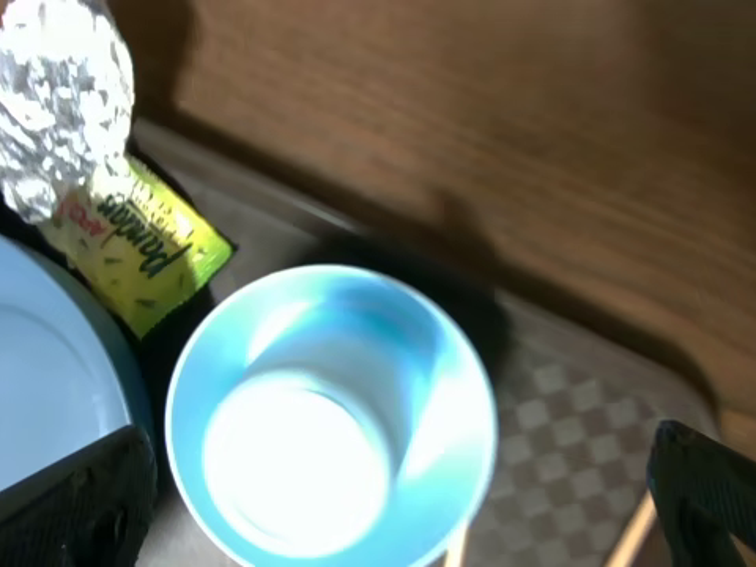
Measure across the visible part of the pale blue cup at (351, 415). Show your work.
Real size ≈ 12.0 cm
Edge pixels: (166, 415), (493, 415)
Apparent size = 493 - 166 = 327 px
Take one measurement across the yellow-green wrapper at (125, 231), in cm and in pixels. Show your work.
Real size ≈ 6.5 cm
Edge pixels: (83, 189), (190, 296)
Apparent size = sqrt((190 - 83)^2 + (296 - 189)^2) = 151 px
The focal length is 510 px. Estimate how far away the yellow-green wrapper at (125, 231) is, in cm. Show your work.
Depth = focal length * real size / apparent size = 510 * 6.5 / 151 = 22.0 cm
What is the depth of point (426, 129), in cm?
22.8
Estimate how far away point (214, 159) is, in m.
0.23
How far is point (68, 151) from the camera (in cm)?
21.4
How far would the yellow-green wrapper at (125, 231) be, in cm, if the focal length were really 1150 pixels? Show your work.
Depth = focal length * real size / apparent size = 1150 * 6.5 / 151 = 49.5 cm
